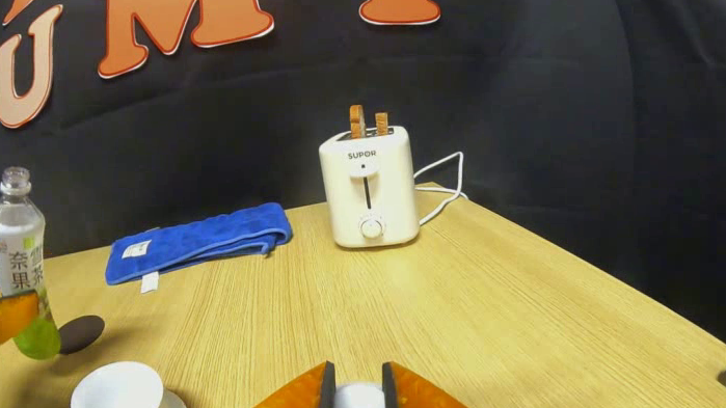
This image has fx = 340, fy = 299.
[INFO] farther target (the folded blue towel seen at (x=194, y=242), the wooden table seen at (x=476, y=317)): the folded blue towel
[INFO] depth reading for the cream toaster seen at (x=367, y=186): 475 millimetres
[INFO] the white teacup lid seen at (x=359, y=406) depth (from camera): 111 millimetres
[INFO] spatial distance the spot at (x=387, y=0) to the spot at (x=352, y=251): 592 millimetres
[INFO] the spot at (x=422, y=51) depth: 661 millimetres
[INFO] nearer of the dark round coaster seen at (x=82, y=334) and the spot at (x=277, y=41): the dark round coaster seen at (x=82, y=334)
